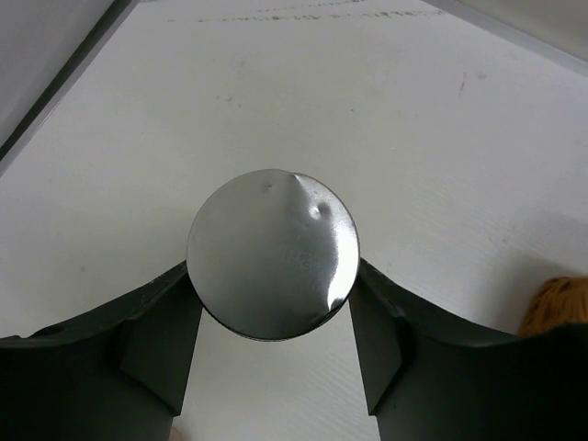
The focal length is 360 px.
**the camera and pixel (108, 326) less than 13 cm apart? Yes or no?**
yes

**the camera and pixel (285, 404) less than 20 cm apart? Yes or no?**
no

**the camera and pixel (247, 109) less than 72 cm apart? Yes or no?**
yes

